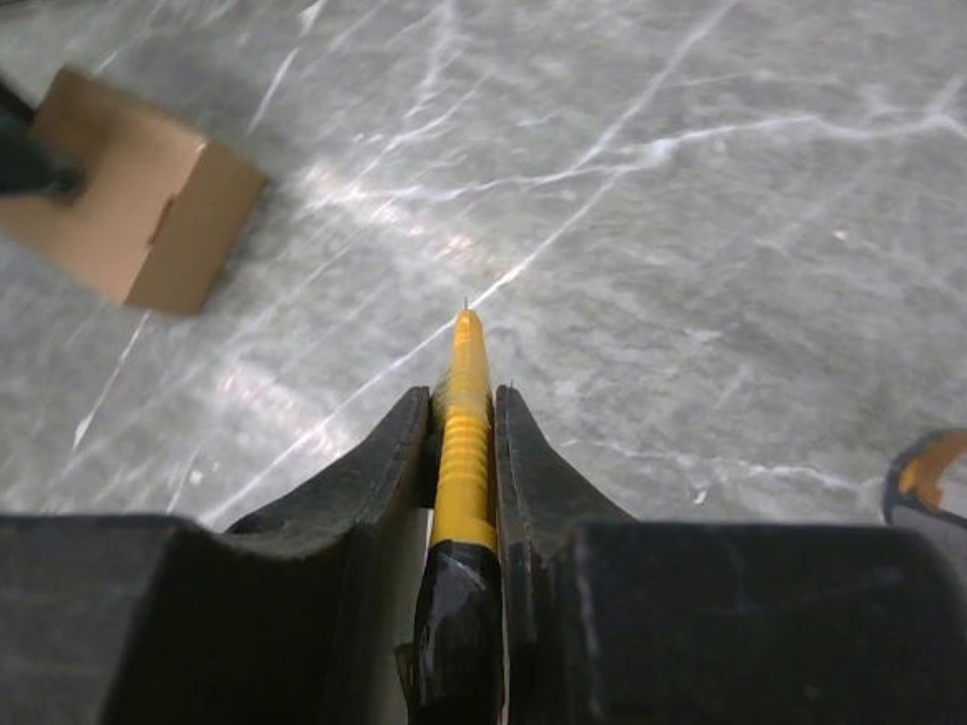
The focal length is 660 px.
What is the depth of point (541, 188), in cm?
36.8
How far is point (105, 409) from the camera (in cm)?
41.1
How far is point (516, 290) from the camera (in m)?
0.36
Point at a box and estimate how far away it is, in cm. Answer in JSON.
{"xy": [148, 233], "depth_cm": 34.6}
